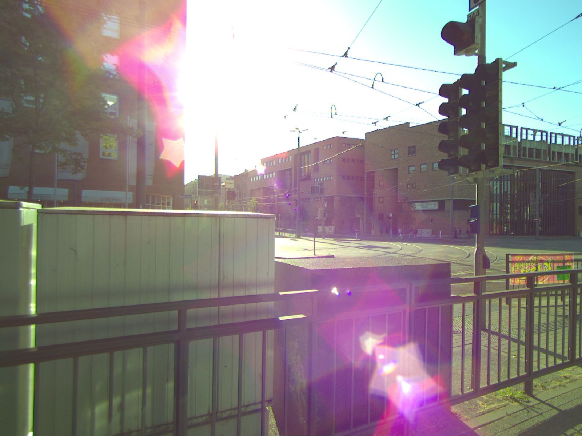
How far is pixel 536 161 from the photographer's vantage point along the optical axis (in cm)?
6836

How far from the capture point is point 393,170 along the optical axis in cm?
7289

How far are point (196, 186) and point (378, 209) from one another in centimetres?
4916

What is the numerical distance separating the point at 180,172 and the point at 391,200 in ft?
176

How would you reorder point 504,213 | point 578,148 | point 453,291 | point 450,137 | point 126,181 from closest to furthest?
point 450,137 < point 453,291 < point 126,181 < point 504,213 < point 578,148

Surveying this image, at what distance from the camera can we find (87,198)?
82.1ft

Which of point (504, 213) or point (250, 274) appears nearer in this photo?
point (250, 274)

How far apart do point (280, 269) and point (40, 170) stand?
20.3 meters

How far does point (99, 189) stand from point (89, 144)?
301 centimetres

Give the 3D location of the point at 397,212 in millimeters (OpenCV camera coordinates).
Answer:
(18545, -941, 61916)

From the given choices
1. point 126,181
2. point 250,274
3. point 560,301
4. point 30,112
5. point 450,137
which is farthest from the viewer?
point 126,181

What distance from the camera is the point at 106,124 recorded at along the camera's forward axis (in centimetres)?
1319

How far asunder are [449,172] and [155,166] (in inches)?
997

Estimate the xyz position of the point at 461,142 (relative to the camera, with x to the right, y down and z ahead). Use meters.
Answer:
(2.39, -1.01, 4.94)

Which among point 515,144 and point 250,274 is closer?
point 250,274

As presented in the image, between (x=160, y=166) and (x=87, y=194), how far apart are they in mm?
5195

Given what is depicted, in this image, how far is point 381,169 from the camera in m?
73.4

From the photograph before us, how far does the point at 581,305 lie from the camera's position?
6.55 meters

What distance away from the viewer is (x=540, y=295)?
25.2ft

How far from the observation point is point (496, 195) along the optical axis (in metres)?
64.1

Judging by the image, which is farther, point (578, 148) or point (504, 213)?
point (578, 148)

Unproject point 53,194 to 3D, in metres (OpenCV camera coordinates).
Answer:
(-15.42, -1.47, 23.82)

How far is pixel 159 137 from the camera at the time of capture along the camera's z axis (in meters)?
27.2
